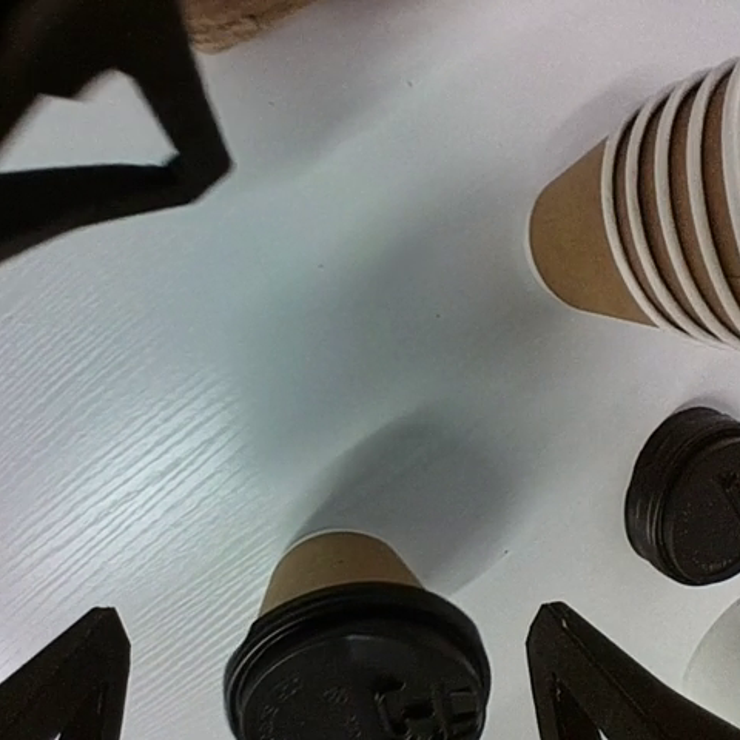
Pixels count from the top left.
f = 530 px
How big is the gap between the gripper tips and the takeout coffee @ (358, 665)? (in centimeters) Roughly 4.5 cm.
